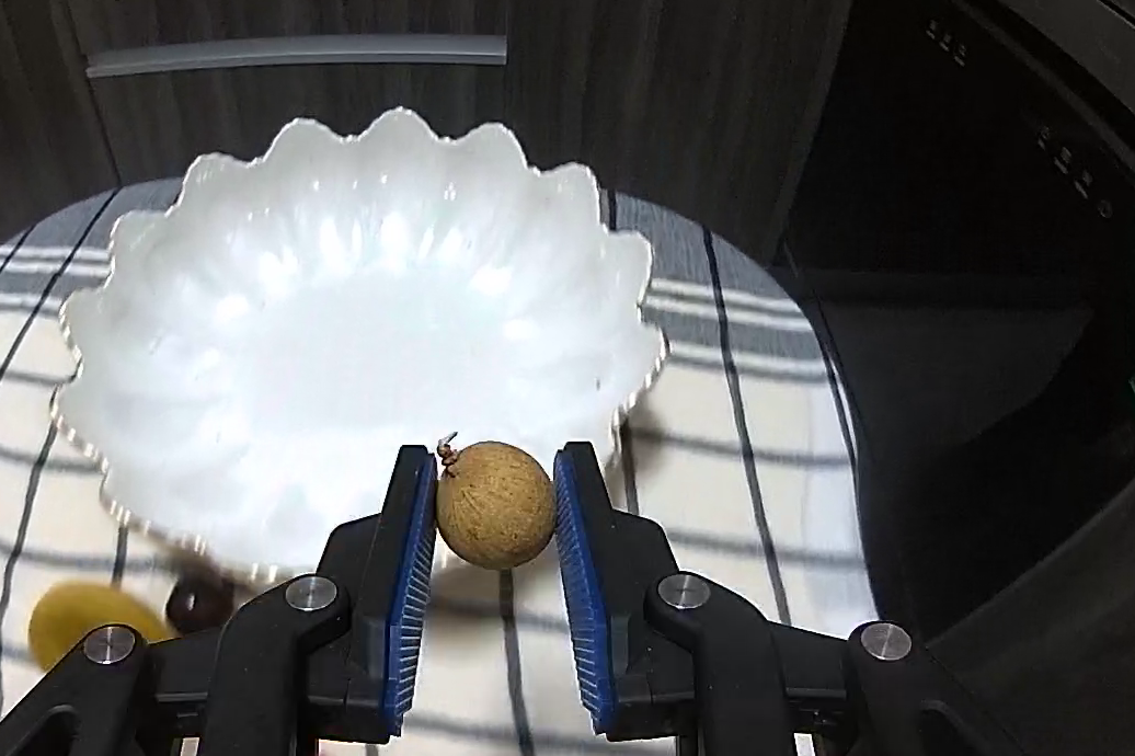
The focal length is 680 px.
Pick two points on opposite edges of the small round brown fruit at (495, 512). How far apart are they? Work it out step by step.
Actual size ≈ 2.2 cm
Opposite edges: (494, 570), (497, 441)
Size in the image = √((497 - 494)² + (570 - 441)²) = 129 px
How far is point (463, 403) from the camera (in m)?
0.332
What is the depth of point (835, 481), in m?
0.300
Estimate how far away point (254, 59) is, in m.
0.787
